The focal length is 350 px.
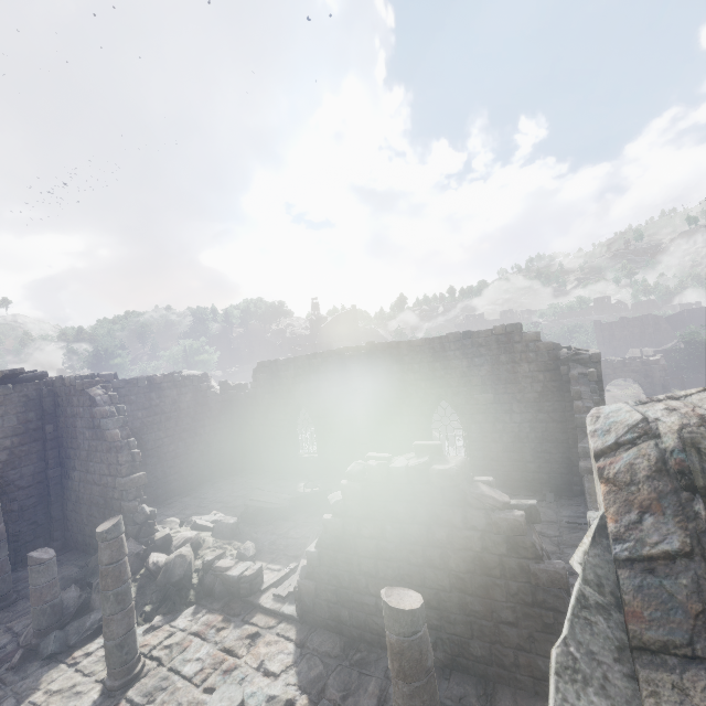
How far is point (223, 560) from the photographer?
34.6 feet

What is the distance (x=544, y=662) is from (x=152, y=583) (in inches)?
406

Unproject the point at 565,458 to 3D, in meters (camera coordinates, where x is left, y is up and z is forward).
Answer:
(-8.50, -4.22, 14.12)

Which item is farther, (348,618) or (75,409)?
(75,409)

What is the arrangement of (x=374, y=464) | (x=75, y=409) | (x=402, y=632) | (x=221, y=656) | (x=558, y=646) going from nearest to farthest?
(x=558, y=646) < (x=402, y=632) < (x=374, y=464) < (x=221, y=656) < (x=75, y=409)

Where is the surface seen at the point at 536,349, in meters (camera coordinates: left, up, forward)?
(-7.52, 0.16, 14.46)

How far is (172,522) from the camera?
48.0ft

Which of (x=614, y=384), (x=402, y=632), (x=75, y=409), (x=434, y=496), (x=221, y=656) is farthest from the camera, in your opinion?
(x=614, y=384)

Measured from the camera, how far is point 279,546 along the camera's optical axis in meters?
12.5

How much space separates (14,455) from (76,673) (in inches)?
379

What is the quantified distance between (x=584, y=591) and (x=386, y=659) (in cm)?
792

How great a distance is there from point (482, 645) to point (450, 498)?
2.73m

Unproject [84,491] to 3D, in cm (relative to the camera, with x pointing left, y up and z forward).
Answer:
(1029, -530, 1352)

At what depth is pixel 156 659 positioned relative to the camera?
8.01m

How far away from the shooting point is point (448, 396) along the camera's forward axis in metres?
16.2

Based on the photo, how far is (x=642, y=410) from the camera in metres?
1.57

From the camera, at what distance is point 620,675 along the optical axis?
1.30 m

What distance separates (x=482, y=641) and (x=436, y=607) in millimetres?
929

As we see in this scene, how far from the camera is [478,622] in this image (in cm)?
656

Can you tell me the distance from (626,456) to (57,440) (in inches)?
752

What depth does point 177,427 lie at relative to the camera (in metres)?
19.6

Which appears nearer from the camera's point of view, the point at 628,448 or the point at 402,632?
the point at 628,448

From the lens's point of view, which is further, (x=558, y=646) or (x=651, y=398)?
(x=651, y=398)
